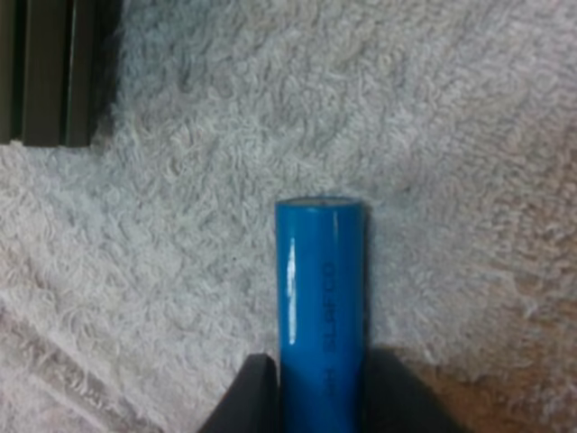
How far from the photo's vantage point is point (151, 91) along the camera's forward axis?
13.6 centimetres

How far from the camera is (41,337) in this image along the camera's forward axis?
167 mm

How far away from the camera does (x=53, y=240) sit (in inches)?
6.26

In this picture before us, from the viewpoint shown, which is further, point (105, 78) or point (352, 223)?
point (105, 78)

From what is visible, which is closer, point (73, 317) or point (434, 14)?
point (434, 14)

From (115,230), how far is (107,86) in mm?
38

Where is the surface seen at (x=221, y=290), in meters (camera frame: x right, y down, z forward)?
(-0.020, 0.016, 0.136)

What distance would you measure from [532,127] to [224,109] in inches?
2.62

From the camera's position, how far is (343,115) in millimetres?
116

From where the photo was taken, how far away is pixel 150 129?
0.453 ft

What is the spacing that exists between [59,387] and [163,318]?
0.160 feet

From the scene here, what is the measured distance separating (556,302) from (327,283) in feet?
0.149

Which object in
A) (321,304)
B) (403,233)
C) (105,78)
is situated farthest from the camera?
(105,78)

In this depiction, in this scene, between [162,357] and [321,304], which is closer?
[321,304]

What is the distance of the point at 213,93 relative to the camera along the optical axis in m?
0.129

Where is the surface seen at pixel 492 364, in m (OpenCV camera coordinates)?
(0.038, 0.028, 0.110)

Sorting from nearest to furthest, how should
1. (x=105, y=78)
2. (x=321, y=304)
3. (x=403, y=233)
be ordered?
(x=321, y=304)
(x=403, y=233)
(x=105, y=78)

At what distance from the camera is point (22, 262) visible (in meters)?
0.166

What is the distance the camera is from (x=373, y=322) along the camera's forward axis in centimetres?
12.0

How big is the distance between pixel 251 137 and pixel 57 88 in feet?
0.147

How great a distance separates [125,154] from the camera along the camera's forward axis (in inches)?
5.62

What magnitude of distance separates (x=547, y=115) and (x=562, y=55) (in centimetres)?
1.1

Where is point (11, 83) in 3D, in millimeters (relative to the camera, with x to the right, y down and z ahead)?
(-62, -31, 118)
